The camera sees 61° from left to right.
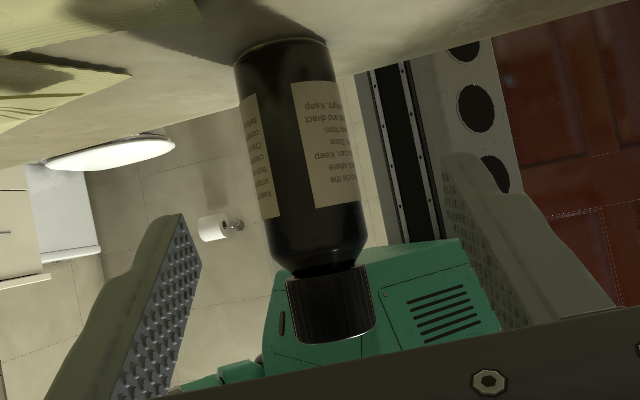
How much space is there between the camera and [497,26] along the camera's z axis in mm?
177

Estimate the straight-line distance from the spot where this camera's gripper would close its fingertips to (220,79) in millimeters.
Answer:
53

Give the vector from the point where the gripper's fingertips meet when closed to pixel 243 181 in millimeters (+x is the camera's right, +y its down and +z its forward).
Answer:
(-336, -85, 2238)

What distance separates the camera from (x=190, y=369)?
2.485 m

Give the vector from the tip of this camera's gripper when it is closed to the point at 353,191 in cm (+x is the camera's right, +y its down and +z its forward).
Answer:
(1.1, -0.6, -1.4)

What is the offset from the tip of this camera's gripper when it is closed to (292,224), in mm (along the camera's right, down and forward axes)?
(-6, 3, -19)

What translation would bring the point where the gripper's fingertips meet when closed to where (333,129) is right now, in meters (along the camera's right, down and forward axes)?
(0.005, -0.023, -0.016)

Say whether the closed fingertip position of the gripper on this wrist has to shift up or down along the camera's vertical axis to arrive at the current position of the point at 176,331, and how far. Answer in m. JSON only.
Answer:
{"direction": "down", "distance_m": 0.030}

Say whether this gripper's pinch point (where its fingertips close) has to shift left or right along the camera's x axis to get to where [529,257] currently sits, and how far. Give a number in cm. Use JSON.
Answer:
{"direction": "right", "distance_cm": 4.3}

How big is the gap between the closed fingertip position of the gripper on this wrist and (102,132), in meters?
0.100

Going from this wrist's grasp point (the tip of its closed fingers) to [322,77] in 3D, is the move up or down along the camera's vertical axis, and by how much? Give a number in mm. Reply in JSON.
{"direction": "up", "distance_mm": 38}

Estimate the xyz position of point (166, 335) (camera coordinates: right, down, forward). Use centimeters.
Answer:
(-3.7, 3.3, 13.2)

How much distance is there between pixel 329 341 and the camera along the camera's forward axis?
0.146m

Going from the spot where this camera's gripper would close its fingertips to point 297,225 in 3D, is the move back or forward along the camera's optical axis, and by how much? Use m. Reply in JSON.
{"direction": "back", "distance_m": 0.020}

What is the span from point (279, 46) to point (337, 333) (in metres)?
0.078

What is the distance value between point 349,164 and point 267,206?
2.6 centimetres

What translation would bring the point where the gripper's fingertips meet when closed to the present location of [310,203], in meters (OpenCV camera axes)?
(-0.001, -0.003, -0.020)

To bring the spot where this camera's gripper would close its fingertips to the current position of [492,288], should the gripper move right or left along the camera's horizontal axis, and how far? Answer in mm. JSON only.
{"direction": "right", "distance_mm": 39}

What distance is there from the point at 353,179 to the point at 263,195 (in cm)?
2.5

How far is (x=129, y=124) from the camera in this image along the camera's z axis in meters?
0.208
